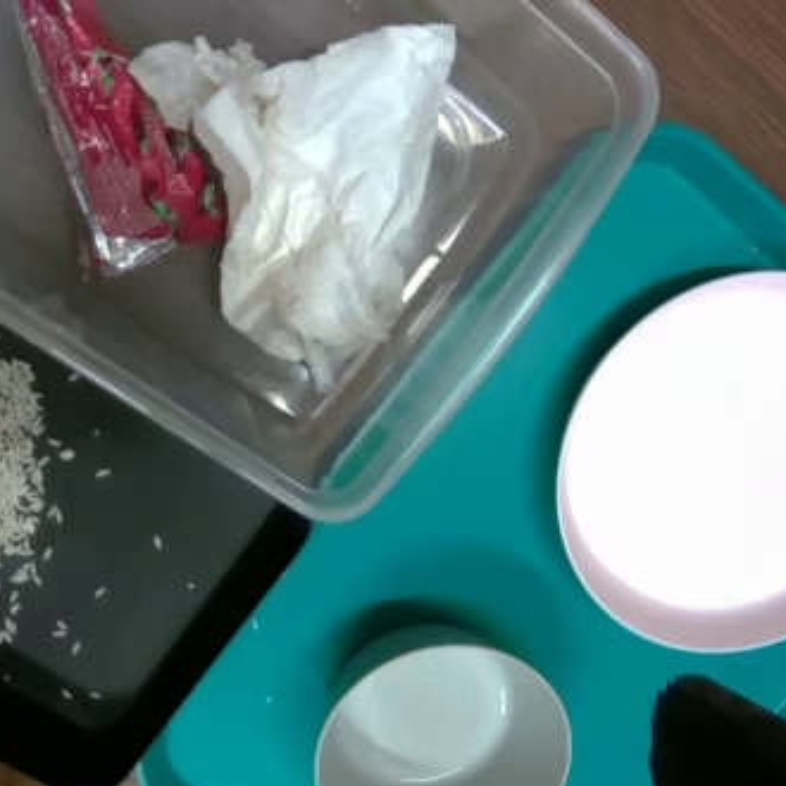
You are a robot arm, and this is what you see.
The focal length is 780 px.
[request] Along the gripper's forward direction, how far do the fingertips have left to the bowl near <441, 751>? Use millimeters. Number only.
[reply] 222
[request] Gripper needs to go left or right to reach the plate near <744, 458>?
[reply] right
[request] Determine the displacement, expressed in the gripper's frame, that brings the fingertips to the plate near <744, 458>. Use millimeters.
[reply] right by 228, then down by 109, then forward by 269
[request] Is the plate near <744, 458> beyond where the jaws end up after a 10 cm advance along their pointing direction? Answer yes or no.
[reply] Yes.
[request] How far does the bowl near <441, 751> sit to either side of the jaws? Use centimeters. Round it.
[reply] right by 8
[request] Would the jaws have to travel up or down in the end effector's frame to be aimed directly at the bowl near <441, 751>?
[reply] down
